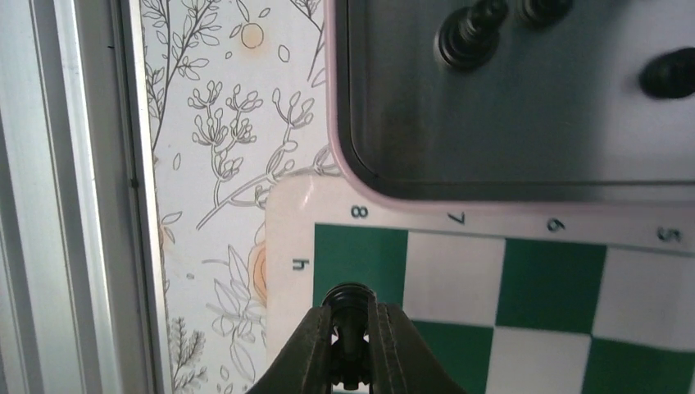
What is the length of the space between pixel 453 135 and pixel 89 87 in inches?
5.66

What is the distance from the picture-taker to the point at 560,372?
0.462 ft

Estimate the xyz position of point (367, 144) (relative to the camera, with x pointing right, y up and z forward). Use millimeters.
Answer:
(7, 20, 131)

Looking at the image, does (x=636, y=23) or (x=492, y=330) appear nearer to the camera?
(x=636, y=23)

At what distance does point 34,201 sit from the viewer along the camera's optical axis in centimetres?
14.7

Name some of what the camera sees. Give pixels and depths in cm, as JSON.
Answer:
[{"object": "metal rail", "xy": [70, 198], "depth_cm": 14.7}]

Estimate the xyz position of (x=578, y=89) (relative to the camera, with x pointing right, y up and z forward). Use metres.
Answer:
(0.079, 0.038, 0.120)

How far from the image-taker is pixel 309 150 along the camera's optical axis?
0.450 ft

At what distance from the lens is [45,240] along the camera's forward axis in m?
0.150

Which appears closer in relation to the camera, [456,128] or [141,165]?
[456,128]

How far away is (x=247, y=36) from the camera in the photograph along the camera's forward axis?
0.435ft

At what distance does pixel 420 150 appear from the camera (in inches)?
5.07

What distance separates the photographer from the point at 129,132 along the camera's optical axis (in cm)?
14.4

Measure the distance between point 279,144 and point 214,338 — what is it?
9.2 centimetres

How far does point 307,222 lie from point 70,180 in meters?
0.102

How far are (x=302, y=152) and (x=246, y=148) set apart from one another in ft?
0.075

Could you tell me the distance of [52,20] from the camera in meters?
0.134
